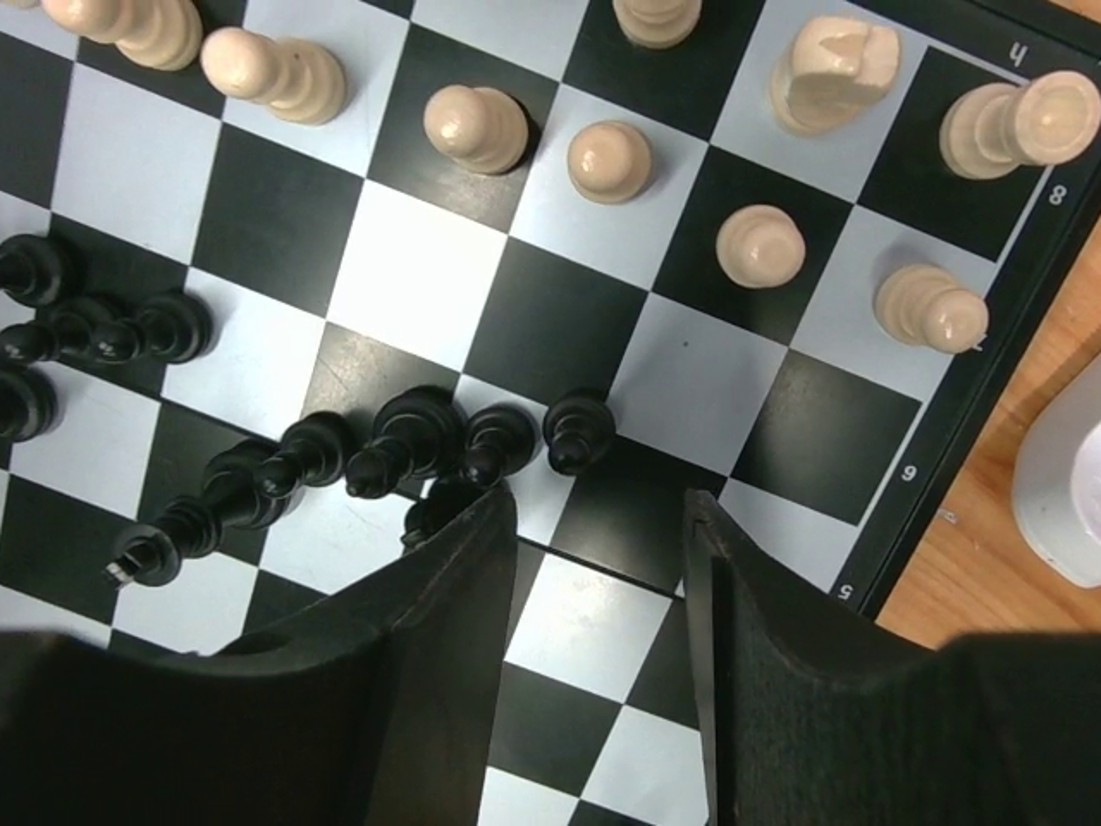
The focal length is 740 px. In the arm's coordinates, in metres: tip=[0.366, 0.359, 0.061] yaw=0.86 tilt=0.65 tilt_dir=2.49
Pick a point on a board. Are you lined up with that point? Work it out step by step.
Board: at (394, 274)
Spot straight below the gripper: (605, 478)
Gap right in the picture ≈ -0.044 m
Gap up in the picture ≈ 0.045 m
Picture right, in the arm's axes = (cos(yaw), sin(yaw)) = (cos(0.86), sin(0.86)) = (0.652, 0.758)
Picture up, in the arm's axes = (-sin(yaw), cos(yaw)) = (-0.758, 0.652)
Move = gap right * picture right + gap up * picture up = -0.044 * (0.652, 0.758) + 0.045 * (-0.758, 0.652) = (-0.063, -0.004) m
Goal = tip + move = (0.366, 0.359) + (-0.063, -0.004) = (0.303, 0.355) m
Length of the move = sqrt((-0.063)^2 + (-0.004)^2) = 0.063 m
Lined up (within 0.02 m)? 0.063 >= 0.02, so no
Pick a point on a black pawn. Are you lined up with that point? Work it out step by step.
Black pawn: at (4, 408)
Spot straight below the gripper: (605, 478)
Gap right in the picture ≈ -0.129 m
Gap up in the picture ≈ 0.017 m
Picture right, in the arm's axes = (cos(yaw), sin(yaw)) = (cos(0.86), sin(0.86)) = (0.652, 0.758)
Picture up, in the arm's axes = (-sin(yaw), cos(yaw)) = (-0.758, 0.652)
Move = gap right * picture right + gap up * picture up = -0.129 * (0.652, 0.758) + 0.017 * (-0.758, 0.652) = (-0.097, -0.087) m
Goal = tip + move = (0.366, 0.359) + (-0.097, -0.087) = (0.269, 0.272) m
Length of the move = sqrt((-0.097)^2 + (-0.087)^2) = 0.130 m
Lined up (within 0.02 m)? 0.130 >= 0.02, so no
